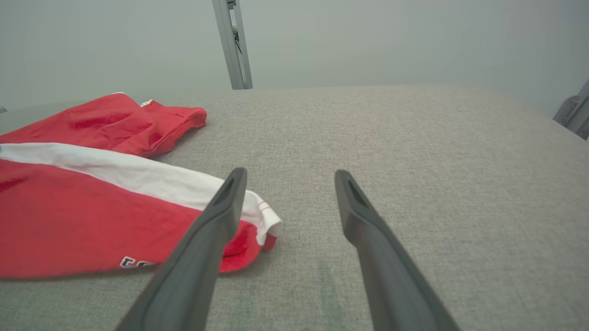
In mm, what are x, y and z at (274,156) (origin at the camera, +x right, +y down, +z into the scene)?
(-20, -7, 231)

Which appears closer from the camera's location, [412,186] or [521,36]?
[412,186]

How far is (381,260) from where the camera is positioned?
0.218 ft

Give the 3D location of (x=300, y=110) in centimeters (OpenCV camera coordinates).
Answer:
(1.0, -7.3, 31.1)

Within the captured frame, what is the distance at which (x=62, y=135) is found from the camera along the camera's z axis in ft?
0.832

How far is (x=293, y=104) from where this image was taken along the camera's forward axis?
32.9cm

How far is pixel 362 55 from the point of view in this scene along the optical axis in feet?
2.053

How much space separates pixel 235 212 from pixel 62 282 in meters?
0.164

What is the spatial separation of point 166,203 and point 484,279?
0.696ft

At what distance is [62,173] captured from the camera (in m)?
0.169

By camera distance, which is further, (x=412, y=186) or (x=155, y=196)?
(x=412, y=186)

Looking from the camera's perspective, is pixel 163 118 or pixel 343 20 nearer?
pixel 163 118

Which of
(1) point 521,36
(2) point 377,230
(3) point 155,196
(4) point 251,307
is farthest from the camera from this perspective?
(1) point 521,36

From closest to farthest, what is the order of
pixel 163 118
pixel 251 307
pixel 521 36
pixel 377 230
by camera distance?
pixel 377 230
pixel 251 307
pixel 163 118
pixel 521 36

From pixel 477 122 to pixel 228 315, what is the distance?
1.082 ft

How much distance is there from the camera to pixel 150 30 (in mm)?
611

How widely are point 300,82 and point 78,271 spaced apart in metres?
0.651

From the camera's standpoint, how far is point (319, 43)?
617 mm

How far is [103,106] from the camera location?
0.910 feet

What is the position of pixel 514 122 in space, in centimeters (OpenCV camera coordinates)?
(27.8, -5.0, 27.2)

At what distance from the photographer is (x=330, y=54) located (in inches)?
24.95

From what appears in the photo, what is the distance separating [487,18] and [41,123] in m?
0.901
